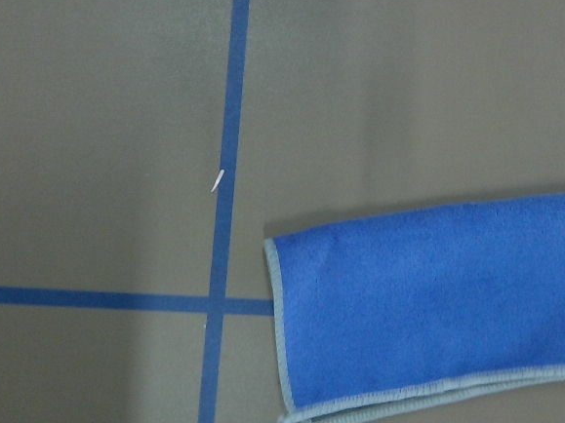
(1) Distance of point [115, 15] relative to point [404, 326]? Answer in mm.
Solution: 258 millimeters
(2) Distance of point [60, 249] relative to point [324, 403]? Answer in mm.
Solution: 183 millimeters
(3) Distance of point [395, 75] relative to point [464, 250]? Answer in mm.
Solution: 119 millimeters
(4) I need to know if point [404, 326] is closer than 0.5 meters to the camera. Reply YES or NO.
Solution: YES
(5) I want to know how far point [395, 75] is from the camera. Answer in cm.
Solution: 28.5 centimeters
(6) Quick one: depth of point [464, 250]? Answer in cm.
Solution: 28.2 centimeters
